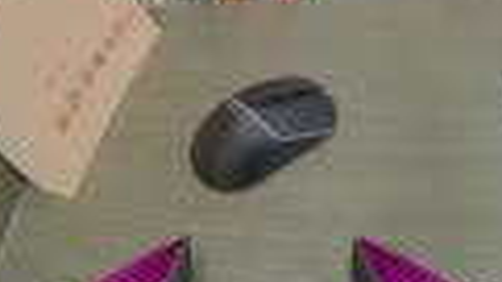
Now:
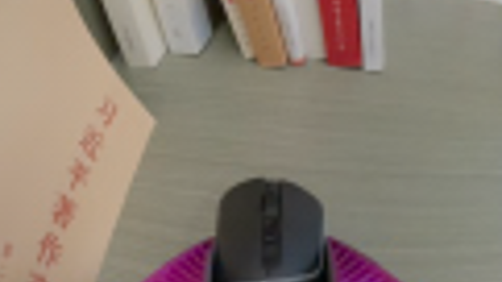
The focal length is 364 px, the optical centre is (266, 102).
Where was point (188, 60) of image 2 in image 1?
[183, 0]
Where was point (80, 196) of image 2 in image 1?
[109, 56]
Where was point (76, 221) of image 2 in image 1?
[105, 69]
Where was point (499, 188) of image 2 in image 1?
[399, 53]
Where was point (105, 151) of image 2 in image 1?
[126, 36]
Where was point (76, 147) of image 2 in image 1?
[108, 28]
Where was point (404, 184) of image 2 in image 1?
[321, 50]
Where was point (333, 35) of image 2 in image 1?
out of view
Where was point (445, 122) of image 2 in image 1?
[358, 19]
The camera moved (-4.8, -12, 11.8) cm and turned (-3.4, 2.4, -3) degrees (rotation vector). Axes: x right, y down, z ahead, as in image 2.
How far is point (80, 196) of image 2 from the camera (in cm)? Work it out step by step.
Match in image 1: (109, 56)
Lens distortion: too large to triangulate
Estimated depth ≈ 17.9 cm
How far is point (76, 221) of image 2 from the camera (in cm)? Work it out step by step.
Match in image 1: (105, 69)
Lens distortion: too large to triangulate
Estimated depth ≈ 17.3 cm
